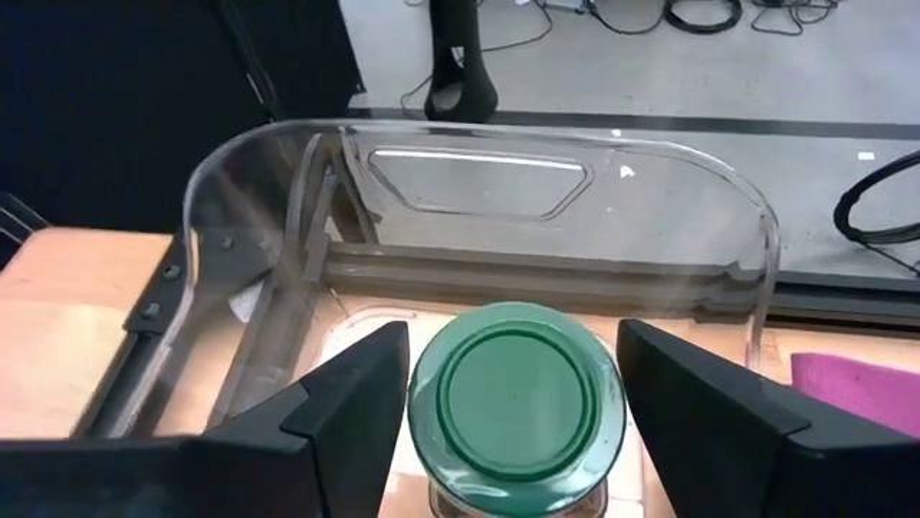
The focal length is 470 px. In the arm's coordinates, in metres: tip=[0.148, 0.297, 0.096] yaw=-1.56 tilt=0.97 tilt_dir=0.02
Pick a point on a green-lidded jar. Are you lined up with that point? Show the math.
Green-lidded jar: at (519, 403)
Going straight down, the gripper lands at: (507, 344)
Gap right in the picture ≈ 0.001 m
Gap up in the picture ≈ -0.020 m
Picture right, in the arm's axes = (cos(yaw), sin(yaw)) = (cos(-1.56), sin(-1.56)) = (0.011, -1.000)
Picture up, in the arm's axes = (-sin(yaw), cos(yaw)) = (1.000, 0.011)
Move = gap right × picture right + gap up × picture up = 0.001 × (0.011, -1.000) + (-0.020) × (1.000, 0.011) = (-0.020, -0.001) m
Target = tip + move = (0.148, 0.297) + (-0.020, -0.001) = (0.128, 0.296) m
Length of the move = √((-0.020)² + (-0.001)²) = 0.02002 m
Lined up (within 0.02 m)? 0.02002 ≥ 0.02, so no
